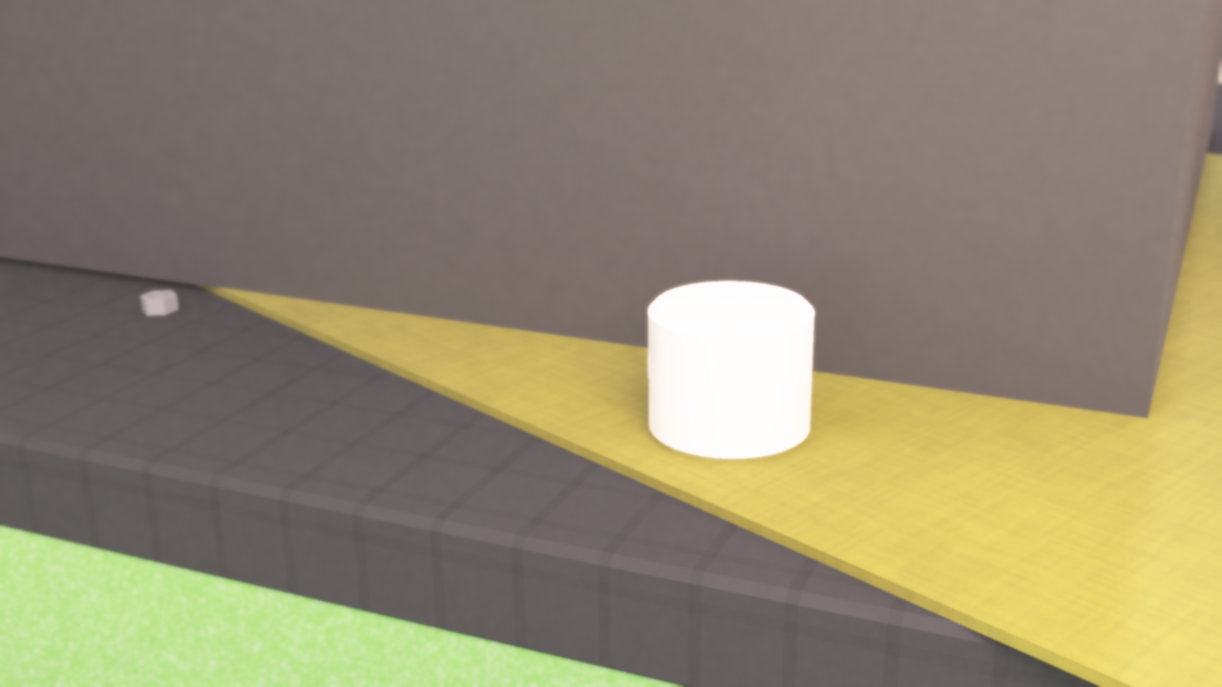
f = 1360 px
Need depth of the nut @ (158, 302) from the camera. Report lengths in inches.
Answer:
16
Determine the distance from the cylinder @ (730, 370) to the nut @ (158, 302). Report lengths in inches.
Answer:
8
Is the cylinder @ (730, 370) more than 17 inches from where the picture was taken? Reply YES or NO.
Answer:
NO.
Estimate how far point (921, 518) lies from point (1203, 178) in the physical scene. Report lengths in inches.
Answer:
14
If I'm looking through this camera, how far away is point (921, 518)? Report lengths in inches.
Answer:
11
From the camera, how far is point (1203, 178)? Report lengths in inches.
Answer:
22
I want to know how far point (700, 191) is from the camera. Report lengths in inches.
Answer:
14
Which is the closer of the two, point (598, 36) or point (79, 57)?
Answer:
point (598, 36)
